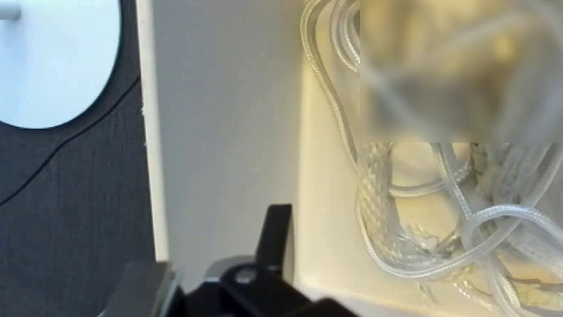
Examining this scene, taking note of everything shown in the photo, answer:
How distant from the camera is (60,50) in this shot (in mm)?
1301

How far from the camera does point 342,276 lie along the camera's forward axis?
0.39 m

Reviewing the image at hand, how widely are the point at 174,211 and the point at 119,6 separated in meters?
1.06

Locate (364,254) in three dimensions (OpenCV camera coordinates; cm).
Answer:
(6.0, 6.9, 37.3)

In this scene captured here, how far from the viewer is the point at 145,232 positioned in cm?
135.7

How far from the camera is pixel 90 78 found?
1.29 m

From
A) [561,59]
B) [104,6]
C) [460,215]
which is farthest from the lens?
[104,6]

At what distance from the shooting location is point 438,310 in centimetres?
35.9

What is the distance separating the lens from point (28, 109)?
1.39m

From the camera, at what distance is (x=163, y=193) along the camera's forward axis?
24.9 centimetres

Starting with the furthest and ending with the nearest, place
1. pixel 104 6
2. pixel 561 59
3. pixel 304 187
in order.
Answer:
pixel 104 6 → pixel 304 187 → pixel 561 59

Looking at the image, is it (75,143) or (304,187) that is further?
(75,143)

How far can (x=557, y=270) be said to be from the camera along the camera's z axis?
31.4cm

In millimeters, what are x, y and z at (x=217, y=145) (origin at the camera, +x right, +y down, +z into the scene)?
(-33, -7, 284)

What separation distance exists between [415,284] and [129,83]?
103.4cm

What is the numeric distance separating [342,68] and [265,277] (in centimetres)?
24.6

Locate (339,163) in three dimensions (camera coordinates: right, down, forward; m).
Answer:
(0.040, 0.004, 0.363)

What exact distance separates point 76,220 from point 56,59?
1.344ft

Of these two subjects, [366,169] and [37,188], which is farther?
[37,188]

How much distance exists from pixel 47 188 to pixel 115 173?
22.1cm

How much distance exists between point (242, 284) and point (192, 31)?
6.44 inches

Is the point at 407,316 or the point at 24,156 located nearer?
the point at 407,316

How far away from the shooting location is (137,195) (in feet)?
4.37
